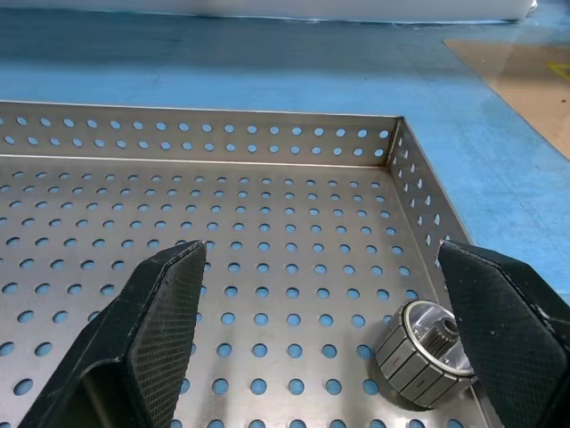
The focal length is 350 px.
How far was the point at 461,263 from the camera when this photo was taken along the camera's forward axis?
0.09m

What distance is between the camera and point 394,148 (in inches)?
9.72

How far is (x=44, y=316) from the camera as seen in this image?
0.16 metres

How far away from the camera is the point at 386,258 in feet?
0.63

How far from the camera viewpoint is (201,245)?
0.10 metres

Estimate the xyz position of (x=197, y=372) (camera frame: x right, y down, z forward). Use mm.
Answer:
(-34, 65, 142)

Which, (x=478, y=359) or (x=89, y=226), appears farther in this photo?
(x=89, y=226)

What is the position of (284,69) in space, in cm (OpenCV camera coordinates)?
(0.4, -15.6, 38.1)

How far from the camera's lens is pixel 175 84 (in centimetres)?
34.2

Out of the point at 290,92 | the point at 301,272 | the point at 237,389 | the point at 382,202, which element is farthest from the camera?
the point at 290,92

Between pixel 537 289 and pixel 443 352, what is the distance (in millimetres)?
74

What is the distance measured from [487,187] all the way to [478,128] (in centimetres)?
8.5

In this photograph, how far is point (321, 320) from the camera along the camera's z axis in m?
0.16

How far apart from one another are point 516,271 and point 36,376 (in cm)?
17.0

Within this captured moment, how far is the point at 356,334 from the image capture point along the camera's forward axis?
15.7 centimetres

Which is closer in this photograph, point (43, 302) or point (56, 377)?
point (56, 377)

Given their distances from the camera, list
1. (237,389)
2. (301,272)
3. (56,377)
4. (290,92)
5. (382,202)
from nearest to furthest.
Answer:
(56,377) → (237,389) → (301,272) → (382,202) → (290,92)

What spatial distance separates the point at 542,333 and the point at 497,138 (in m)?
0.28

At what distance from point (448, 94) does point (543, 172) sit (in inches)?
5.31

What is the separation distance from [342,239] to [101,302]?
0.13 m

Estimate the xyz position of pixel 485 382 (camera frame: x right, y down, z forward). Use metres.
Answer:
(0.045, 0.038, 0.077)

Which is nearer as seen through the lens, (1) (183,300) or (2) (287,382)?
(1) (183,300)

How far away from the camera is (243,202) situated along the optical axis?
0.22 metres
